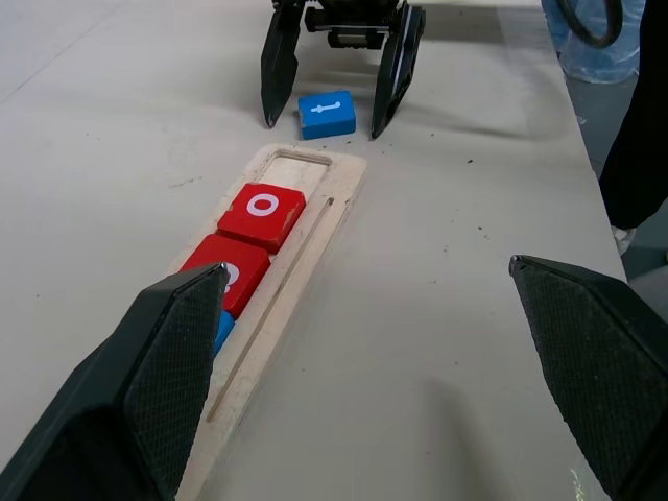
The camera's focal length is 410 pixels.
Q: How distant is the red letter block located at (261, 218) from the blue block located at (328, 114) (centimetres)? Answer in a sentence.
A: That's roughly 8.3 cm.
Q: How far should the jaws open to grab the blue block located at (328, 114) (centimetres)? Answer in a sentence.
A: It's about 3.0 cm across.
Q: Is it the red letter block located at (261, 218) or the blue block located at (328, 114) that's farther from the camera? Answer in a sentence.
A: That's the blue block.
